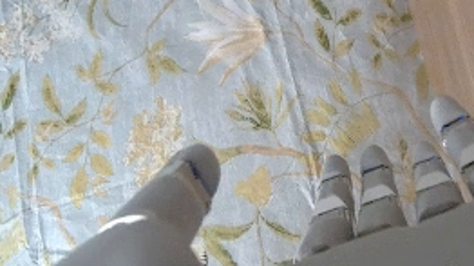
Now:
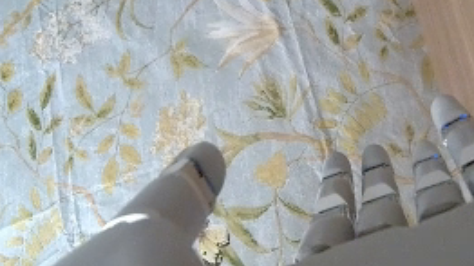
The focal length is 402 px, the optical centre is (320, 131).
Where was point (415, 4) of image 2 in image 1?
[411, 9]
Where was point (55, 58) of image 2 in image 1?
[19, 55]
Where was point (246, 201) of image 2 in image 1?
[226, 219]
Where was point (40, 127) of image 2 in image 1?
[1, 131]
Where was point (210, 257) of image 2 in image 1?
out of view
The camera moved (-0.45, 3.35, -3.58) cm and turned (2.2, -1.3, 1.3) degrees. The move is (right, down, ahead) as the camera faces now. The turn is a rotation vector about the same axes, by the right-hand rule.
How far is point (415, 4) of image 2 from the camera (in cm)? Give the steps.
Match in image 1: (411, 9)
Lens distortion: small, but non-square pixels can throw off triangulation
Estimated depth ≈ 54.0 cm
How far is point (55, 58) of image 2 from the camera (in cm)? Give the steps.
Match in image 1: (19, 55)
Lens distortion: small, but non-square pixels can throw off triangulation
Estimated depth ≈ 57.5 cm
